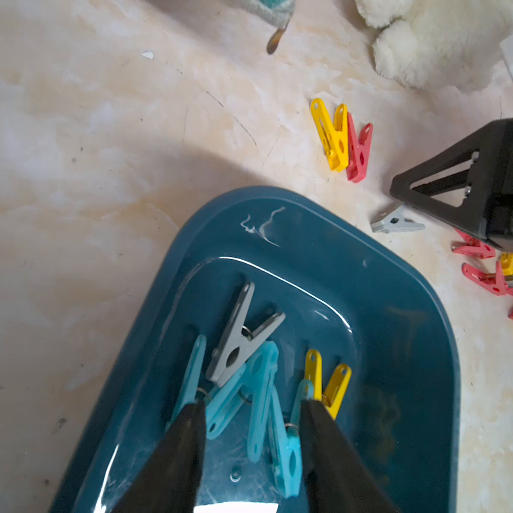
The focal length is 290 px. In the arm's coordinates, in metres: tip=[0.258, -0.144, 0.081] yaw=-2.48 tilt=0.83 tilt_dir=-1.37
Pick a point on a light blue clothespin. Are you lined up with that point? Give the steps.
Light blue clothespin: pixel (253, 378)
Going straight down, the gripper lands at: (200, 388)
Error right in the picture ≈ 0.028 m
Error up in the picture ≈ 0.002 m
Picture right, in the arm's axes = (cos(yaw), sin(yaw)) = (cos(-2.48), sin(-2.48)) = (-0.789, -0.614)
Picture up, in the arm's axes = (-sin(yaw), cos(yaw)) = (0.614, -0.789)
Move = error right * picture right + error up * picture up = 0.028 * (-0.789, -0.614) + 0.002 * (0.614, -0.789) = (-0.021, -0.019) m
New position = tip + move = (0.258, -0.144) + (-0.021, -0.019) = (0.237, -0.163) m
Length of the move = sqrt((-0.021)^2 + (-0.019)^2) = 0.028 m
Lined up (within 0.02 m)? 0.028 >= 0.02, so no
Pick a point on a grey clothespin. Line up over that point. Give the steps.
Grey clothespin: pixel (390, 223)
Going straight down, the gripper lands at: (200, 388)
Error right in the picture ≈ 0.154 m
Error up in the picture ≈ 0.107 m
Picture right, in the arm's axes = (cos(yaw), sin(yaw)) = (cos(-2.48), sin(-2.48)) = (-0.789, -0.614)
Picture up, in the arm's axes = (-sin(yaw), cos(yaw)) = (0.614, -0.789)
Move = error right * picture right + error up * picture up = 0.154 * (-0.789, -0.614) + 0.107 * (0.614, -0.789) = (-0.056, -0.179) m
New position = tip + move = (0.258, -0.144) + (-0.056, -0.179) = (0.202, -0.323) m
Length of the move = sqrt((-0.056)^2 + (-0.179)^2) = 0.188 m
Already lined up (within 0.02 m)? 0.188 >= 0.02, so no
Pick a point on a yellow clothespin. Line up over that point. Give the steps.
Yellow clothespin: pixel (333, 134)
Going straight down, the gripper lands at: (200, 388)
Error right in the picture ≈ 0.098 m
Error up in the picture ≈ 0.165 m
Picture right, in the arm's axes = (cos(yaw), sin(yaw)) = (cos(-2.48), sin(-2.48)) = (-0.789, -0.614)
Picture up, in the arm's axes = (-sin(yaw), cos(yaw)) = (0.614, -0.789)
Move = error right * picture right + error up * picture up = 0.098 * (-0.789, -0.614) + 0.165 * (0.614, -0.789) = (0.024, -0.190) m
New position = tip + move = (0.258, -0.144) + (0.024, -0.190) = (0.282, -0.334) m
Length of the move = sqrt(0.024^2 + (-0.190)^2) = 0.192 m
Already lined up (within 0.02 m)? 0.192 >= 0.02, so no
